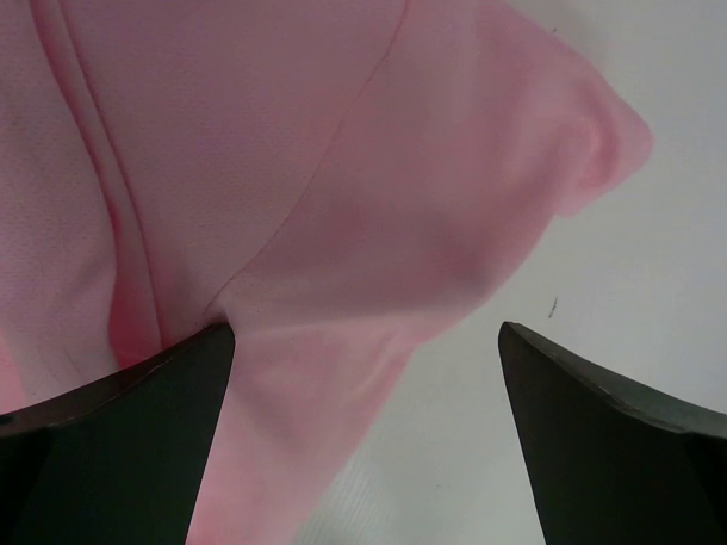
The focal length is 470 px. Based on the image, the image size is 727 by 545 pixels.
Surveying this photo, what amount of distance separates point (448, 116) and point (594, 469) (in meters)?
0.116

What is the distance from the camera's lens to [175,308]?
148 mm

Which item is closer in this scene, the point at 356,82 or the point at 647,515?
the point at 647,515

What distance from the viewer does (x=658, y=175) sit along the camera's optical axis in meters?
0.210

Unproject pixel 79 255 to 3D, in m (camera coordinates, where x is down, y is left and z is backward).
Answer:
(-0.005, 0.077, -0.126)

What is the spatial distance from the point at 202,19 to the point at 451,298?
132 mm

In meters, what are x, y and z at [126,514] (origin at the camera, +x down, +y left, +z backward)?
(0.045, 0.044, -0.086)

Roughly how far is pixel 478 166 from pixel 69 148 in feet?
0.421

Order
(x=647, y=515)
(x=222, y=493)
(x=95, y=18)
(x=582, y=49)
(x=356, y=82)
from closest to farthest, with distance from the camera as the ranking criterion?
(x=647, y=515) → (x=95, y=18) → (x=356, y=82) → (x=582, y=49) → (x=222, y=493)

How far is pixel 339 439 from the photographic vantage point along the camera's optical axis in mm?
219

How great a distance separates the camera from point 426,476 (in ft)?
0.969

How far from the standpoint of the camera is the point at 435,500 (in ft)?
1.043

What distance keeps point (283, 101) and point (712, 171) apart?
208 mm

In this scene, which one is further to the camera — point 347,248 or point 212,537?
point 212,537

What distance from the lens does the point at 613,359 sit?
287mm

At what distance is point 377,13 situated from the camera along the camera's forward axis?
13.3cm

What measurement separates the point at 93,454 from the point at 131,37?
0.098 metres

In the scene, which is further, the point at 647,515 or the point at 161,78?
the point at 161,78

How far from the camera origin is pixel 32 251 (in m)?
0.119

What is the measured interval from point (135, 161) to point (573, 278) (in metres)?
0.201

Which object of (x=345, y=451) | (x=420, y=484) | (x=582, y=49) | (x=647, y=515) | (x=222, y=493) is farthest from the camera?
(x=420, y=484)

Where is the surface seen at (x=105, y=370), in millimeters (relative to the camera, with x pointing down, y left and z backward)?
(30, 78, -141)

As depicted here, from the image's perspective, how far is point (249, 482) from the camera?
0.672 feet
